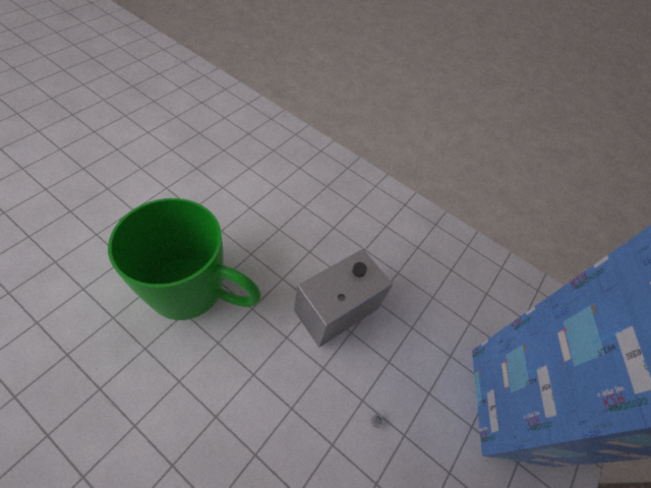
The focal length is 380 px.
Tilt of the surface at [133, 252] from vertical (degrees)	5 deg
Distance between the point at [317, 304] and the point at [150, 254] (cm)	17.3 centimeters
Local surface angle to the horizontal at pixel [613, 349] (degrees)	90 deg
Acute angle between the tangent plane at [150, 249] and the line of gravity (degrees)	6 deg
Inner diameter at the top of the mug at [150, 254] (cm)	8.3 centimeters
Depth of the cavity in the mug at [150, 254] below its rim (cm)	8.5 centimeters
